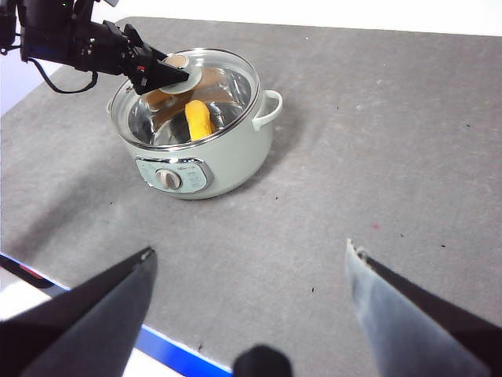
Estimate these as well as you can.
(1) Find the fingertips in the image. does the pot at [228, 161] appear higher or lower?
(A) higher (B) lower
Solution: (A) higher
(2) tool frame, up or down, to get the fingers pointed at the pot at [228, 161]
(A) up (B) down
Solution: (B) down
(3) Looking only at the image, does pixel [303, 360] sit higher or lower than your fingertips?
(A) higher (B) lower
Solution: (B) lower
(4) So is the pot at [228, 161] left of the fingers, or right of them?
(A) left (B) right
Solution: (A) left
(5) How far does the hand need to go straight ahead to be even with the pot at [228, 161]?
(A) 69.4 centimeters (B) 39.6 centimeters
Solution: (B) 39.6 centimeters
